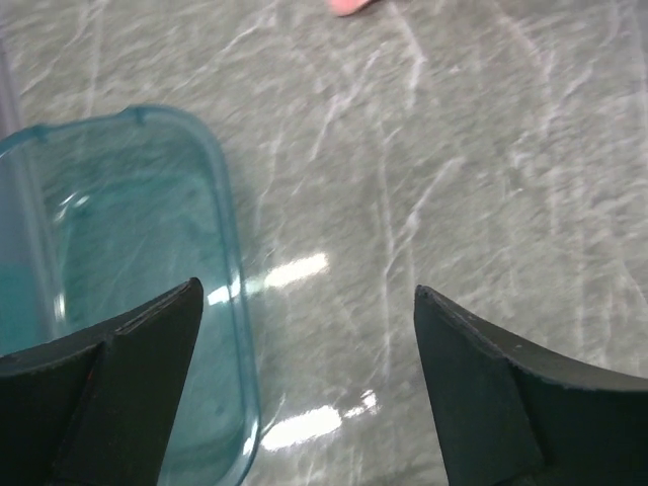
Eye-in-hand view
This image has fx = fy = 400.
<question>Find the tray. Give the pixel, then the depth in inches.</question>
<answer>column 231, row 253, 17.0 inches</answer>
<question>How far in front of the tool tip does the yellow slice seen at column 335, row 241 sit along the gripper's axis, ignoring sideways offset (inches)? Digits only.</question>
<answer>no yellow slice in this image</answer>
